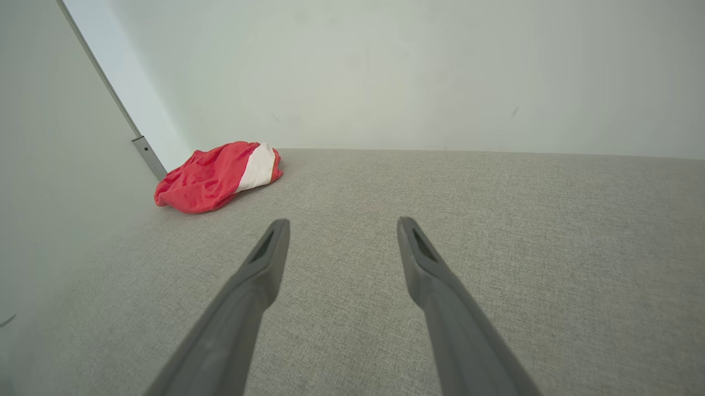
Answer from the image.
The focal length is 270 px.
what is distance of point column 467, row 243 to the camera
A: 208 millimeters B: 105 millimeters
A
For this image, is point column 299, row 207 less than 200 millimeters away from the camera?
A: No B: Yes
A
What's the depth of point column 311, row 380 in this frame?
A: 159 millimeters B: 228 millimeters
A
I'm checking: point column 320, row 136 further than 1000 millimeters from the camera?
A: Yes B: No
B
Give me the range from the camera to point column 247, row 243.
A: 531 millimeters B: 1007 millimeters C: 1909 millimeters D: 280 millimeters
D
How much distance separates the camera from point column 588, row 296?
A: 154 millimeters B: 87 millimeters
A
